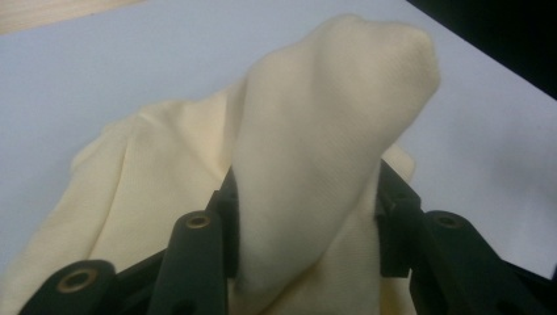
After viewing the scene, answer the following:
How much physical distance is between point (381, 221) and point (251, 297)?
0.152ft

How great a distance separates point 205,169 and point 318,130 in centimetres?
12.4

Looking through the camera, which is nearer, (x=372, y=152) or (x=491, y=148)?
(x=372, y=152)

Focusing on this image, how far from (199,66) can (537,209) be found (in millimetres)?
353

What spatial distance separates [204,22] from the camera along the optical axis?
295mm

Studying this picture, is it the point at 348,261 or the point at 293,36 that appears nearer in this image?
the point at 348,261

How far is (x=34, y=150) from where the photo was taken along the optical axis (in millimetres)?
188

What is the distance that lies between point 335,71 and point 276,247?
53mm

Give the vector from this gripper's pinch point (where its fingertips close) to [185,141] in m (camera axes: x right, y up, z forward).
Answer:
(-0.074, 0.019, 0.084)

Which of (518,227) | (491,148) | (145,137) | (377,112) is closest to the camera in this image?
(377,112)

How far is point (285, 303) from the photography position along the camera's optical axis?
0.093 m

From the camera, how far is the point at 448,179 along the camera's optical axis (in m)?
0.266

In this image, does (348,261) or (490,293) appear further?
(348,261)

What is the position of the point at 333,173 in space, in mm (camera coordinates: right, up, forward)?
(15, -4, 80)

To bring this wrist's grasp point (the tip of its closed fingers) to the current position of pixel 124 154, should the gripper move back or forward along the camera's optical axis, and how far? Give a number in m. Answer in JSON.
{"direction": "forward", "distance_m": 0.075}

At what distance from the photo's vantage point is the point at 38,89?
0.211 meters

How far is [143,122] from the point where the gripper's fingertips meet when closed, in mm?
135

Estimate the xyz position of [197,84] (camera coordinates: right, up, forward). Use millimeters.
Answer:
(-71, 64, 250)

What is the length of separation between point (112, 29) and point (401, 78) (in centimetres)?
27.9

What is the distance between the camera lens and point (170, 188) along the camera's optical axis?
0.183 meters

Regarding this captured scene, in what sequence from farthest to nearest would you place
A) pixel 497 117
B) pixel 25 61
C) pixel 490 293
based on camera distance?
pixel 497 117
pixel 25 61
pixel 490 293

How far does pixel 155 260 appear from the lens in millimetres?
66

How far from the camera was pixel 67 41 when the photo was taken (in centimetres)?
24.0

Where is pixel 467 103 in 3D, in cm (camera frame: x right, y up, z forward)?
(22.3, 6.5, 33.6)

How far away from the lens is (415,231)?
73mm

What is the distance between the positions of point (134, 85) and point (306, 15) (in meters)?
0.224

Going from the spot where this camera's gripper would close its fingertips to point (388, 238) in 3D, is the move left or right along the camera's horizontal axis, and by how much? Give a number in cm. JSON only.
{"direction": "right", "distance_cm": 2.1}
